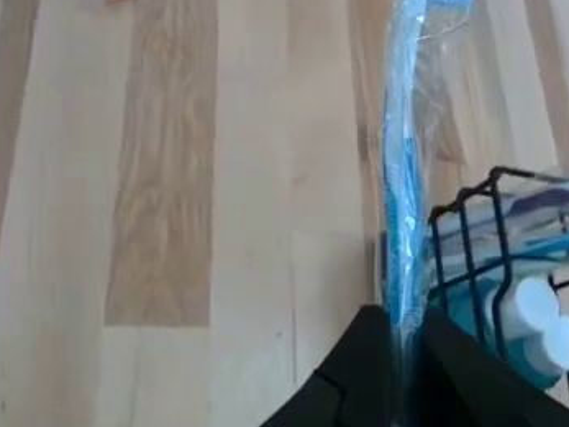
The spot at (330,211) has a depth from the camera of 0.303 m.
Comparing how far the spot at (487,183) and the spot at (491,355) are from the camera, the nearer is the spot at (491,355).
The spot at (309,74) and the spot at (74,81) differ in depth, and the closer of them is the spot at (74,81).
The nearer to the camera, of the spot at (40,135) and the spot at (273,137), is the spot at (40,135).
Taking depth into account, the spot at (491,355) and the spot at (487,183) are 0.157 m apart.
